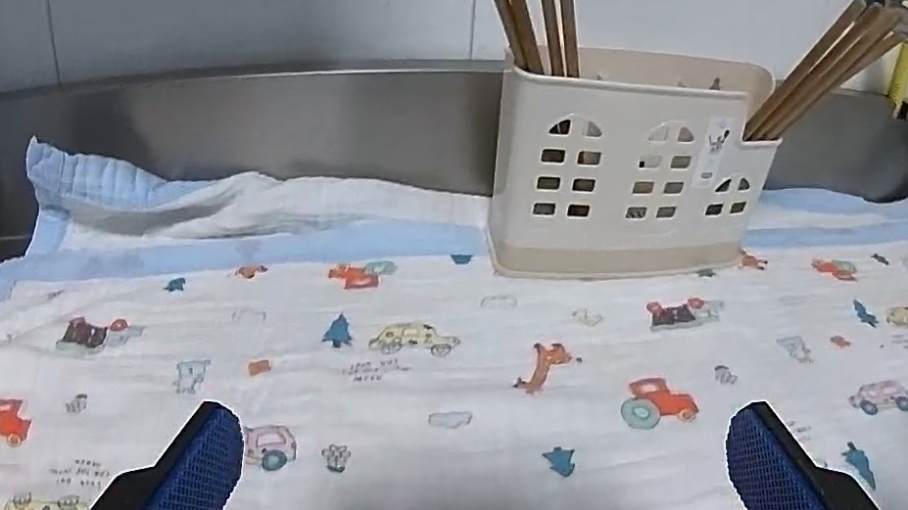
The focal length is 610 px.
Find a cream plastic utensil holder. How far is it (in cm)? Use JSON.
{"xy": [628, 167], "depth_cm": 36.5}
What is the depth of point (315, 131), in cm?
41.9
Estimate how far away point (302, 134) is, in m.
0.419
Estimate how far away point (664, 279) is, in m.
0.413
